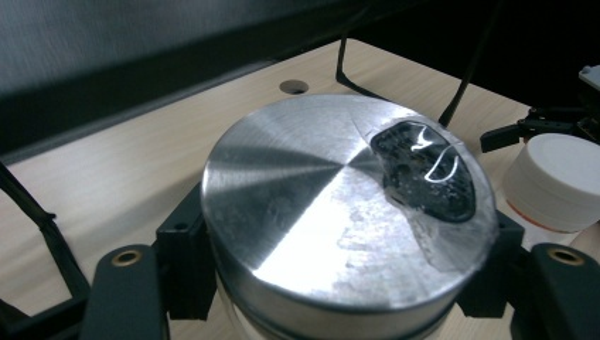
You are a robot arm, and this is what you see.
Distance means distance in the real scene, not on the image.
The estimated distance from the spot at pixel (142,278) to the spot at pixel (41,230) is 302 millimeters.
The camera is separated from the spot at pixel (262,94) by 484 millimeters.
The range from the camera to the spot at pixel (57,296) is 247 millimeters.
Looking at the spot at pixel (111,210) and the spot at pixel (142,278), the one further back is the spot at pixel (111,210).
